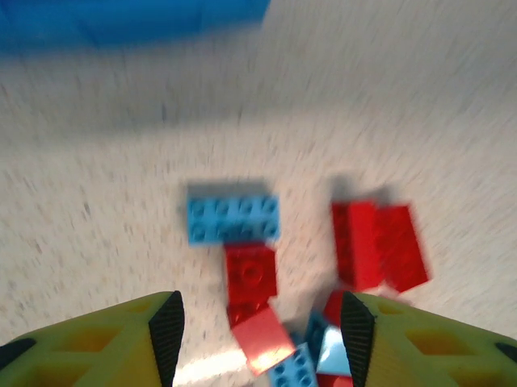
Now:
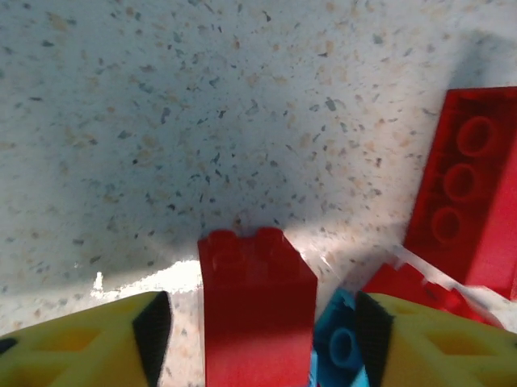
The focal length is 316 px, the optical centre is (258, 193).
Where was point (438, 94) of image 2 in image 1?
[326, 205]
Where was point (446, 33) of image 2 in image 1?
[319, 180]
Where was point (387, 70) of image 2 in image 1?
[297, 203]
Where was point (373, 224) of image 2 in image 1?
[317, 273]
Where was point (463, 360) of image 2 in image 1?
on the gripper
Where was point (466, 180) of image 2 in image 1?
[346, 243]
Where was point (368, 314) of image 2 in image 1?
on the gripper
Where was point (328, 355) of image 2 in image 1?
[312, 345]
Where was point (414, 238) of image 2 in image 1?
[340, 274]
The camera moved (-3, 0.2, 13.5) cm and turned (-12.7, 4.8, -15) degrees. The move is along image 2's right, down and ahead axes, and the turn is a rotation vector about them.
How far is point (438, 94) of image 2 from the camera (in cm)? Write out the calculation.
Match in image 1: (326, 205)
Lens distortion: small
Without the rotation = (326, 205) rotated by (12.7, -4.8, 15) degrees = (303, 149)
Parallax in x = 303 - 438 = -135 px
Pixels from centre = 303 - 258 = 45 px
Depth = (focal length · move right - pixels from centre · move ahead) / parallax = (316 · (-3) - 45 · 13.5) / (-135) = (-948 - 607.5) / (-135) = -1555.5 / (-135) = 11.5 cm
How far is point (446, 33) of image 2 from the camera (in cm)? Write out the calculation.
Match in image 1: (319, 180)
Lens distortion: small
Without the rotation = (319, 180) rotated by (12.7, -4.8, 15) degrees = (304, 123)
Parallax in x = 304 - 446 = -142 px
Pixels from centre = 304 - 258 = 46 px
Depth = (focal length · move right - pixels from centre · move ahead) / parallax = (316 · (-3) - 46 · 13.5) / (-142) = (-948 - 621) / (-142) = -1569 / (-142) = 11.0 cm
